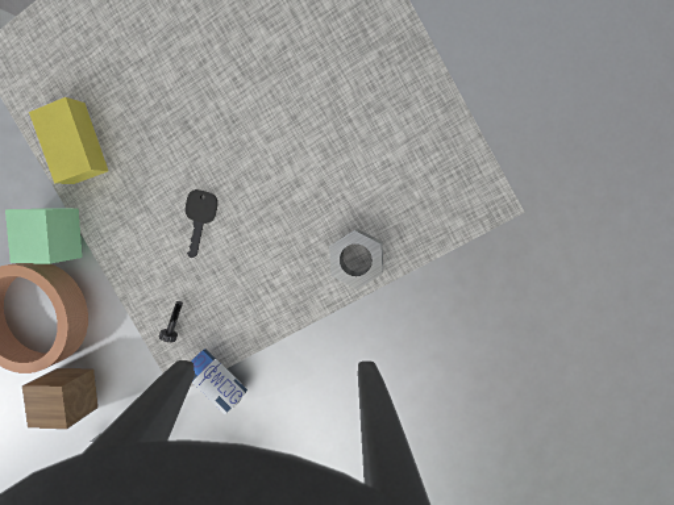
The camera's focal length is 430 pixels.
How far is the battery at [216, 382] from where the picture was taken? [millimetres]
Somewhere near 342 mm.
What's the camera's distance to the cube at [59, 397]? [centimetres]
I'd estimate 35.0 cm.
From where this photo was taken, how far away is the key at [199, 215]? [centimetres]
Approximately 34.8 cm.
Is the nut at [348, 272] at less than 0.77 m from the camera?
yep
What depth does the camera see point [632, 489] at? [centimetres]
Somewhere near 32.8 cm.
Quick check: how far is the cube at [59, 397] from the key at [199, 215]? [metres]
That's roughly 0.188 m.
